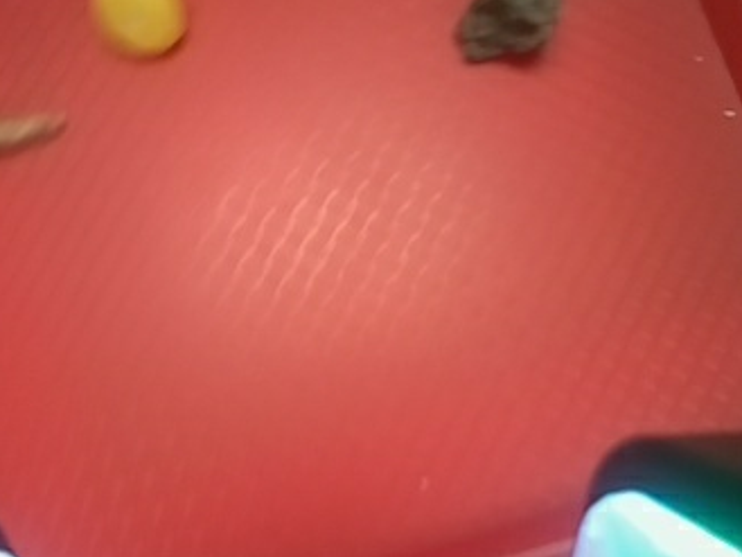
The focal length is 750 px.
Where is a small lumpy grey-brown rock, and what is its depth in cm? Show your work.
Location: (513, 10)
Endpoints: (465, 12), (560, 12)
Size in pixels = 560 - 465 = 95 px
Real size: about 3.3 cm
Distance from the camera = focal length * real size / size in pixels = 750 * 3.3 / 95 = 26.1 cm
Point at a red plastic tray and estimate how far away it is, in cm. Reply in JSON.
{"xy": [307, 323], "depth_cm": 26.9}
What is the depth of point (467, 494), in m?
0.259
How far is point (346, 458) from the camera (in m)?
0.263
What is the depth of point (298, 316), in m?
0.270
